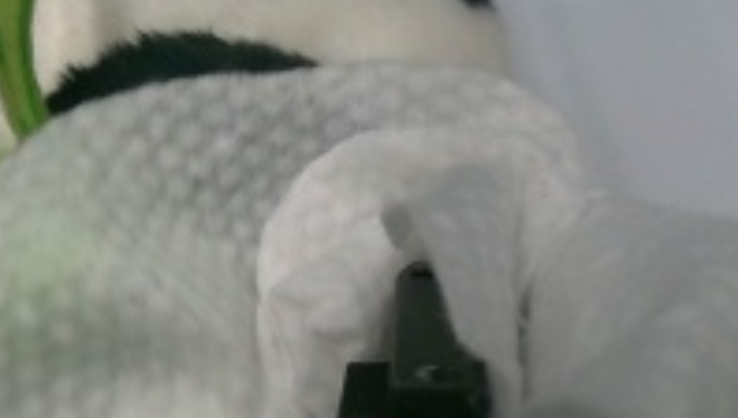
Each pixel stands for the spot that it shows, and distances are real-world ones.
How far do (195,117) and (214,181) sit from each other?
0.011 m

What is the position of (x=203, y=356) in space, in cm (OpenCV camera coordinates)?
(-2.2, 1.9, 10.7)

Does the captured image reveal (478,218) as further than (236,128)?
No

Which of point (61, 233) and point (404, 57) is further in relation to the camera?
point (404, 57)

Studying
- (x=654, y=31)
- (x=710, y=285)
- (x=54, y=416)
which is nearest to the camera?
(x=710, y=285)

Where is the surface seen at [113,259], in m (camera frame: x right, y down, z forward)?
(-0.033, 0.007, 0.109)

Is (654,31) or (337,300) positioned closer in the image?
(337,300)

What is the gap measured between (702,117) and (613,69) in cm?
3.6

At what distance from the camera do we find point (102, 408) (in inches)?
4.00

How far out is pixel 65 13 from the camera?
0.157 metres

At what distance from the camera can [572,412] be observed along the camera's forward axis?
0.069 m

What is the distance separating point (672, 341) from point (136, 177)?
0.074 metres

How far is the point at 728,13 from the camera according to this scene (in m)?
0.305

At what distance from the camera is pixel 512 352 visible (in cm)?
8.5

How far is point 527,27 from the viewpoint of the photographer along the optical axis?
0.970ft

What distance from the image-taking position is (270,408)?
0.104 metres

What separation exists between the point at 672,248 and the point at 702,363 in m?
0.017

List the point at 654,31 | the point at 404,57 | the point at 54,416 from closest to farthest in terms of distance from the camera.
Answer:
the point at 54,416
the point at 404,57
the point at 654,31

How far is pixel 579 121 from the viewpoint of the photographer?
27.8cm

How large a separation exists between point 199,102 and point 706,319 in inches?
3.05

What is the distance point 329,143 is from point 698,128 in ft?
0.657

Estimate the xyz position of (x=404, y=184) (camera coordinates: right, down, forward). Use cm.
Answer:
(0.5, -0.3, 11.0)

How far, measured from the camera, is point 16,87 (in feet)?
0.484
